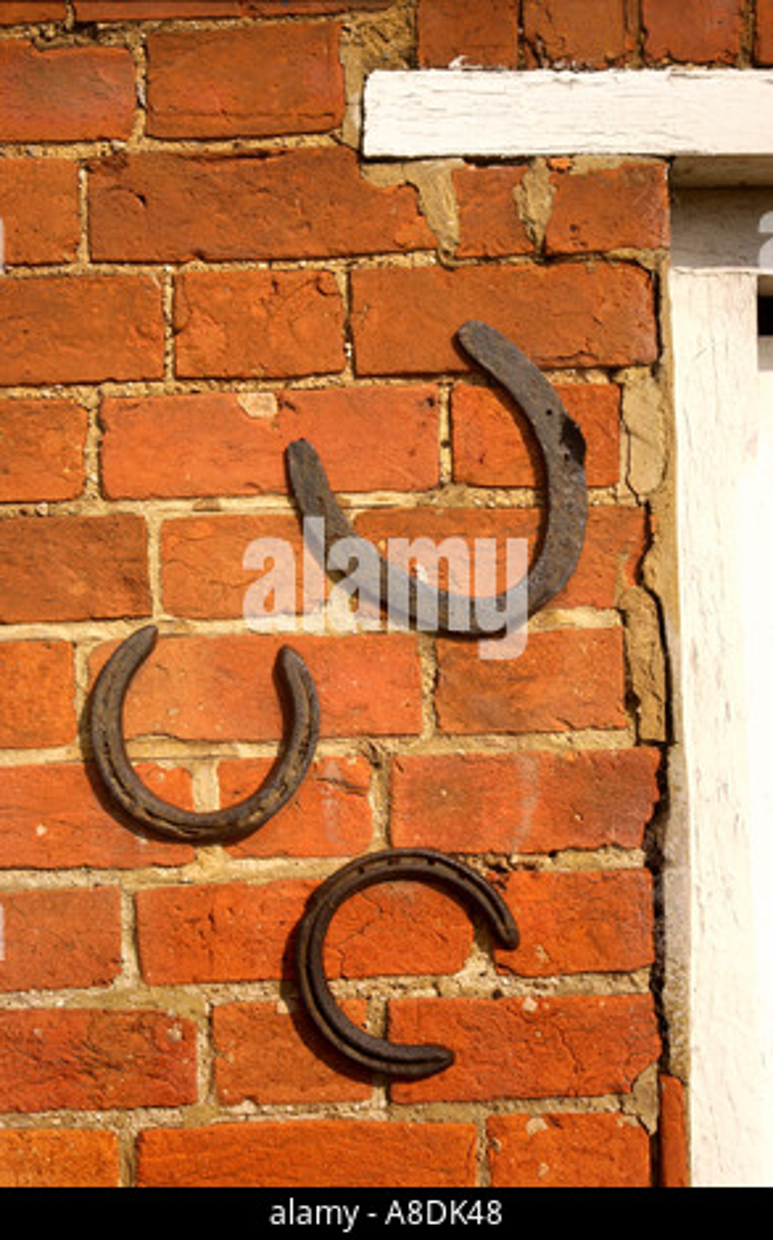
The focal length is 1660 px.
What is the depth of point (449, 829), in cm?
104.9
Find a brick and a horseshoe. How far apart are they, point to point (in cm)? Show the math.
Brick: at (254, 209), depth ≈ 105.3 cm
Horseshoe: at (557, 515), depth ≈ 104.8 cm
Offset across the image ≈ 27.3 cm
Depth offset = 105.3 − 104.8 = 0.5 cm
Total distance = √(offset across the image² + depth offset²) = √(27.3² + 0.5²) = 27.3 cm
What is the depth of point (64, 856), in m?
1.043
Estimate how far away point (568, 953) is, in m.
1.045
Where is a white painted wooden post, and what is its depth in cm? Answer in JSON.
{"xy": [718, 713], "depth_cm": 109.9}
